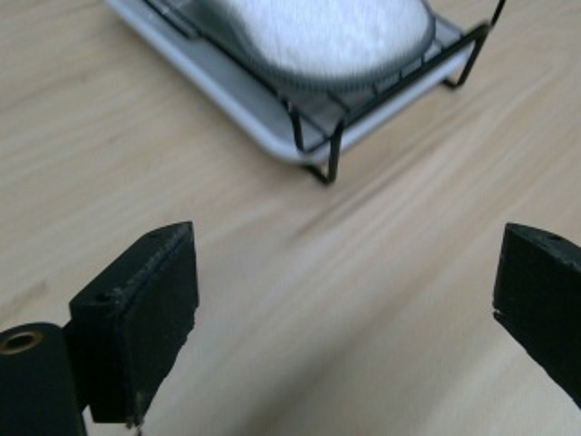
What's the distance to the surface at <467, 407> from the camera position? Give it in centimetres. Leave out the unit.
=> 14.1
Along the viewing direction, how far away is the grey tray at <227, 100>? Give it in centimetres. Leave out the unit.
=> 18.7
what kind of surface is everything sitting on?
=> a light wood-look surface
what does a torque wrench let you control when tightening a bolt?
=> how much torque is applied
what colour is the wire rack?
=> black
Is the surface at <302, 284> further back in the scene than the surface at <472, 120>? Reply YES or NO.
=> NO
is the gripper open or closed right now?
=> open
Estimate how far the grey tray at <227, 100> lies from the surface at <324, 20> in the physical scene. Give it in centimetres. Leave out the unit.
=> 5.6
